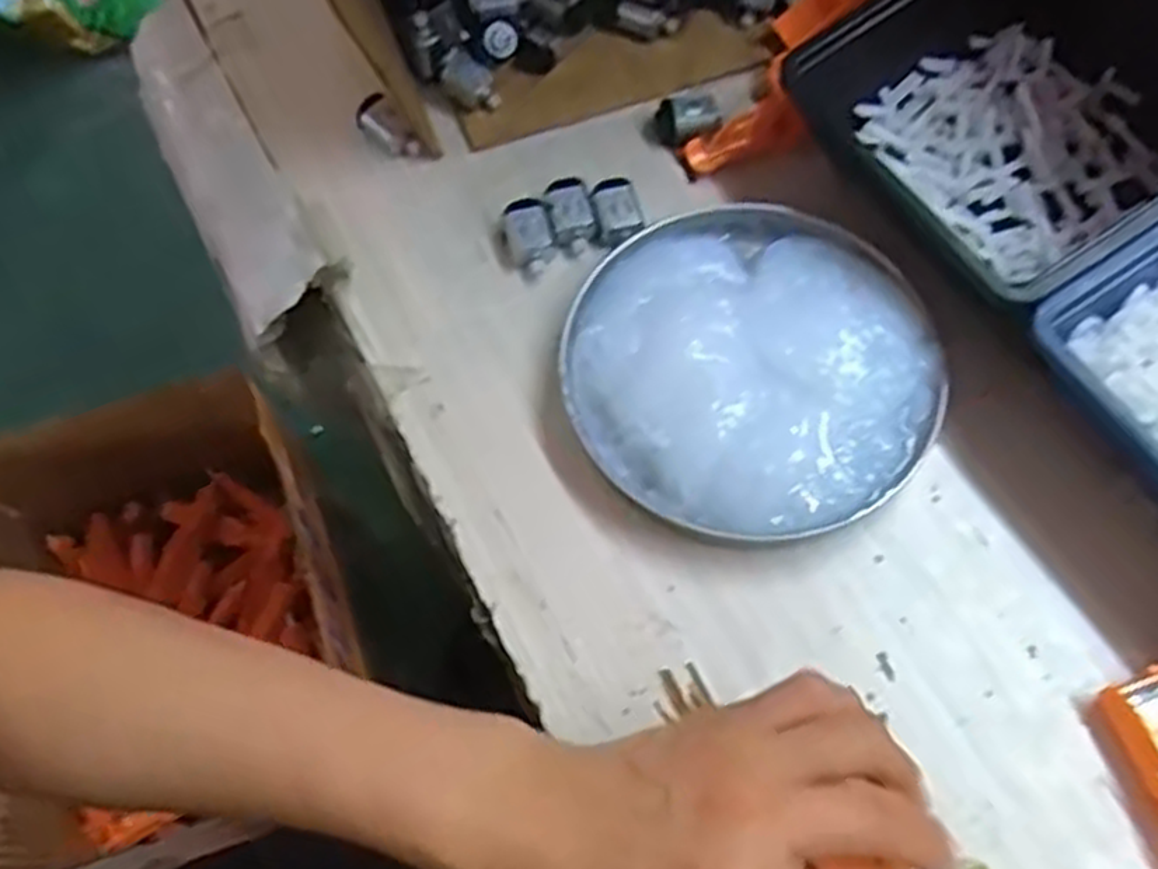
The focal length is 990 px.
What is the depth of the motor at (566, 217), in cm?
42.7
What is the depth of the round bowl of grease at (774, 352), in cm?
39.1
